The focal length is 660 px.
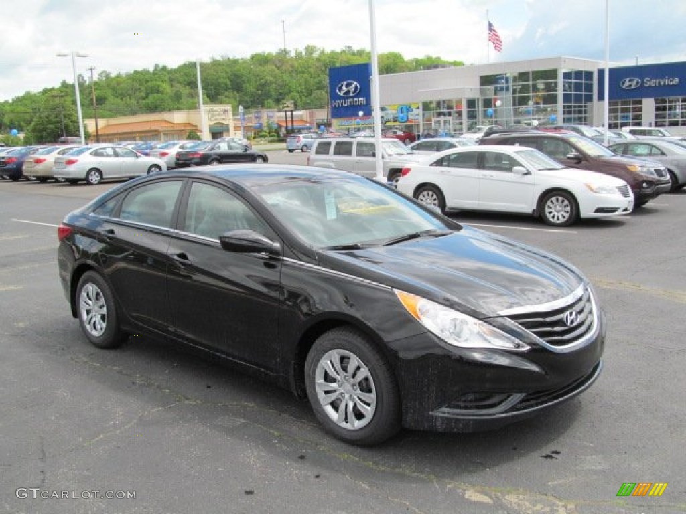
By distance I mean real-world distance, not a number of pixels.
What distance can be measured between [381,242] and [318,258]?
589mm

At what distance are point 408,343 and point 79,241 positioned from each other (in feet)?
11.8

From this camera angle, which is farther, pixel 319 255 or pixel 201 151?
pixel 201 151

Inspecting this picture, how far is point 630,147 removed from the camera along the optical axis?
18.8 meters

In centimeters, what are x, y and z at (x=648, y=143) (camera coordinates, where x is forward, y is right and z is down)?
(1845, 854, -317)

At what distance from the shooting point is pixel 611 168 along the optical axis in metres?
14.6

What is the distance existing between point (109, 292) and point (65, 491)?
7.53 ft

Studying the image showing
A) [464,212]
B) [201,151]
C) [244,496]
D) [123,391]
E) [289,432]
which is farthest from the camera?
[201,151]

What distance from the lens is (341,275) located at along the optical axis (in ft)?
12.7

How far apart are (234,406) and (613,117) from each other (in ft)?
192

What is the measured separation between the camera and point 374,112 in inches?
695

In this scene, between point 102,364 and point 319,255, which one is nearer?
point 319,255

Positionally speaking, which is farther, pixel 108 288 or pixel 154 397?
pixel 108 288

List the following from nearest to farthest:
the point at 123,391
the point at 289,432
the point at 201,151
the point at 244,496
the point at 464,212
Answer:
the point at 244,496, the point at 289,432, the point at 123,391, the point at 464,212, the point at 201,151

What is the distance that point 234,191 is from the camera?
4.67m

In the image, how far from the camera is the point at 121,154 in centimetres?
2750

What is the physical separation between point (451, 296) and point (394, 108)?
6390 cm

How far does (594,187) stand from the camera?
40.4 ft

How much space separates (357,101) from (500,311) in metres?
29.9

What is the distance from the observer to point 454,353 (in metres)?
3.44

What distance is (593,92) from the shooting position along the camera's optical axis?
58.7m

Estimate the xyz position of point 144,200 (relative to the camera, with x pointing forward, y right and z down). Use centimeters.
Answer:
(545, -164, -47)

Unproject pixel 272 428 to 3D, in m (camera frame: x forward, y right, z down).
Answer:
(4.10, -0.44, 1.07)
